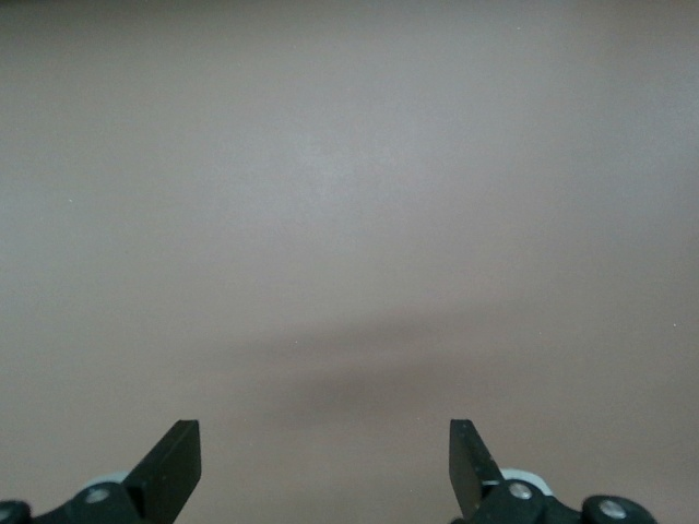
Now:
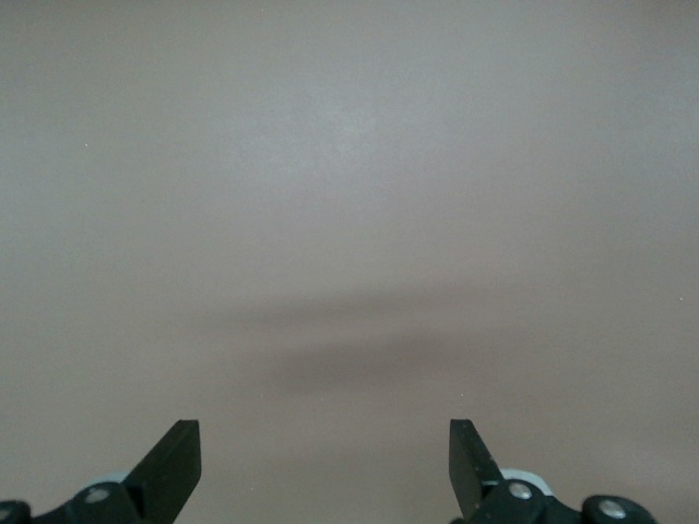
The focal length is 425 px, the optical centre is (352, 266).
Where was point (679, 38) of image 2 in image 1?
[643, 73]
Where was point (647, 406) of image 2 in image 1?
[650, 439]
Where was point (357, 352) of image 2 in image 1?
[347, 395]
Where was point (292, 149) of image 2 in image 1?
[272, 194]
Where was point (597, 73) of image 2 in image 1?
[568, 108]
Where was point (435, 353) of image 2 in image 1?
[426, 393]
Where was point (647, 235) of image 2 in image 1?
[632, 263]
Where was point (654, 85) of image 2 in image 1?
[624, 117]
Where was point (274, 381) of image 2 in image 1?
[263, 429]
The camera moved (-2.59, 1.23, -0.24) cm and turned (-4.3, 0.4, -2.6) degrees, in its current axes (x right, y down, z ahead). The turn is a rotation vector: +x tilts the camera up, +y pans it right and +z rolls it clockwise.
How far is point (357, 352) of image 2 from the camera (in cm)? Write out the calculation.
In image 1: (347, 395)
Lens distortion: small
With the camera's turn undone = (347, 395) rotated by (4.3, -0.4, 2.6) degrees = (339, 360)
Shift in x = 339 - 357 = -18 px
Pixels from centre = 339 - 352 = -13 px
Depth = (focal length * move right - pixels from centre * move ahead) / shift = (425 * (-2.59) - (-13) * (-0.24)) / (-18) = (-1100.75 - 3.12) / (-18) = -1103.87 / (-18) = 61.3 cm
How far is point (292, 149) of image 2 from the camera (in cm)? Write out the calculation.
In image 1: (272, 194)
Lens distortion: small
With the camera's turn undone = (272, 194) rotated by (4.3, -0.4, 2.6) degrees = (272, 157)
Shift in x = 272 - 292 = -20 px
Pixels from centre = 272 - 352 = -80 px
Depth = (focal length * move right - pixels from centre * move ahead) / shift = (425 * (-2.59) - (-80) * (-0.24)) / (-20) = (-1100.75 - 19.2) / (-20) = -1119.95 / (-20) = 56.0 cm
